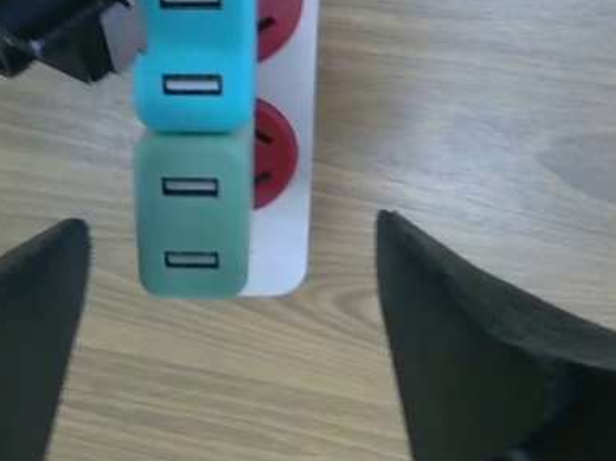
Question: Stitching this image onto the right end of a panorama, would the blue plug @ (197, 64) sit nearer the stitch line than the far edge?
(A) no
(B) yes
Answer: B

Question: If a printed copy of the photo were rotated by 180 degrees twice, where would the teal plug @ (194, 178) be, right or left?
(A) left
(B) right
Answer: A

Question: If this image were a map with north pointing up, which of the teal plug @ (194, 178) or the blue plug @ (197, 64) would lie further north?
(A) the blue plug
(B) the teal plug
Answer: A

